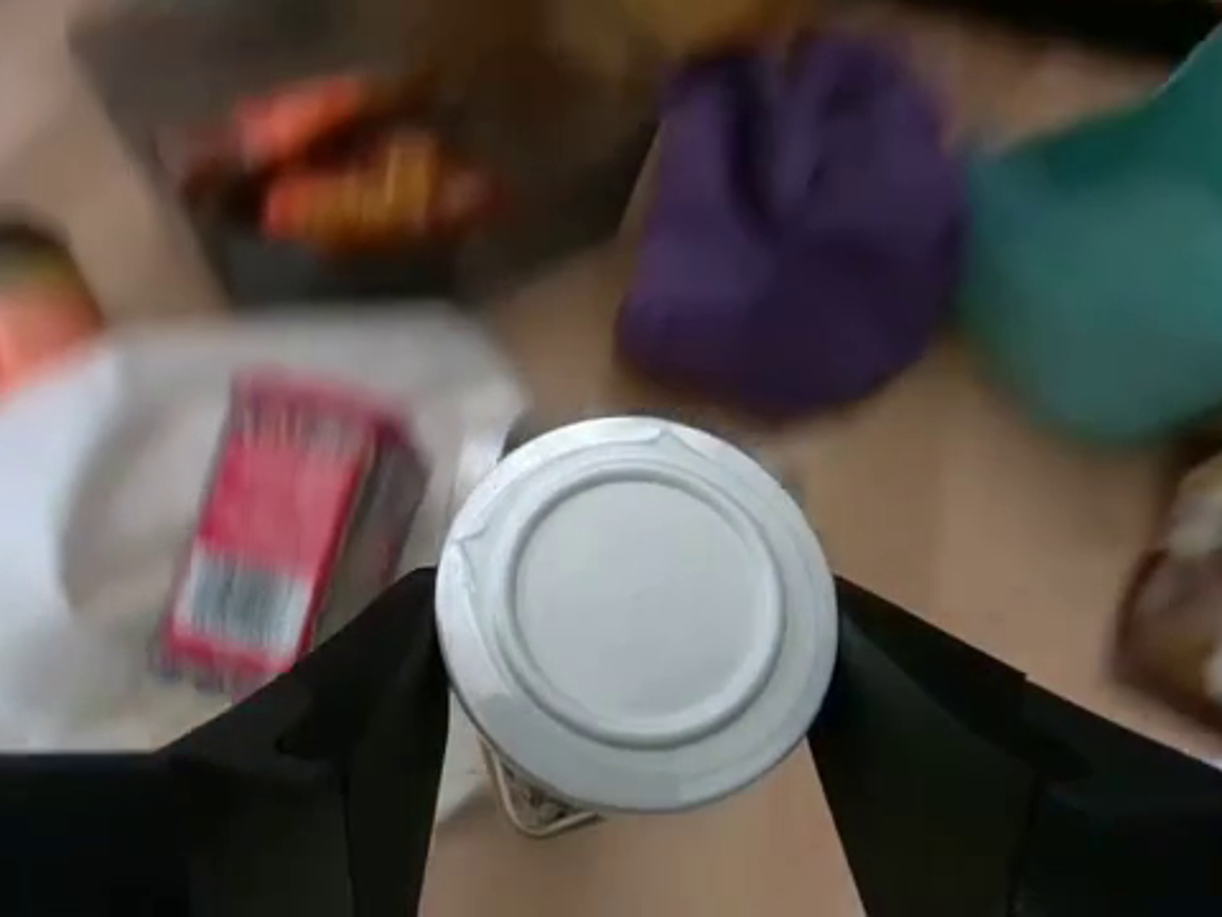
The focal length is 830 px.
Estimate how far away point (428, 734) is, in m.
0.09
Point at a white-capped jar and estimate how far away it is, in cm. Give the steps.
Pixel: (632, 612)
Opposite edges: (436, 617), (836, 617)
Size in the image = 836 - 436 = 400 px
True size ~ 4.3 cm
Distance from the camera = focal length * true size / size in the image = 830 * 4.3 / 400 = 8.9 cm
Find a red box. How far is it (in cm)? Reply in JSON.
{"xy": [268, 520], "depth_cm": 19.5}
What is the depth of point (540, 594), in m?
0.09
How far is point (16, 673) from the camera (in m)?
0.20
